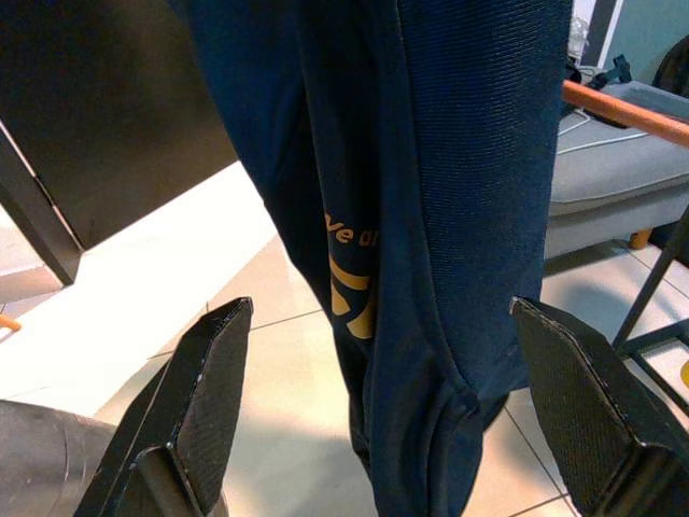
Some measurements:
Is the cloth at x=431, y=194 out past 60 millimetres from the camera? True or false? True
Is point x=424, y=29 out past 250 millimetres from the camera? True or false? False
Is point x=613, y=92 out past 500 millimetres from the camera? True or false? True
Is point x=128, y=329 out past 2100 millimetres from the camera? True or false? False
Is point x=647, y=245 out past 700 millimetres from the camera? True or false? True
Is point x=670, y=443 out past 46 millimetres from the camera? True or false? True
